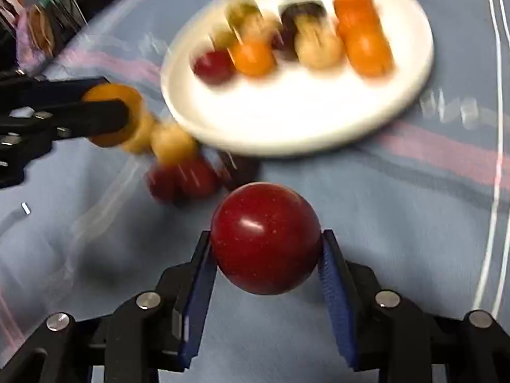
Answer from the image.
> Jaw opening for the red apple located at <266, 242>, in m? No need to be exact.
approximately 0.04 m
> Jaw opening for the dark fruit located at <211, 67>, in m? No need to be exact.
approximately 0.04 m
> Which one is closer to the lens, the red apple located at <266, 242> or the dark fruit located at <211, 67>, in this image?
the red apple
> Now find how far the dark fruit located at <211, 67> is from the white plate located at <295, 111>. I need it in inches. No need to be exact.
approximately 3 in
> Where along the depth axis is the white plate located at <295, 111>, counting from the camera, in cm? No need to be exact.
approximately 26 cm
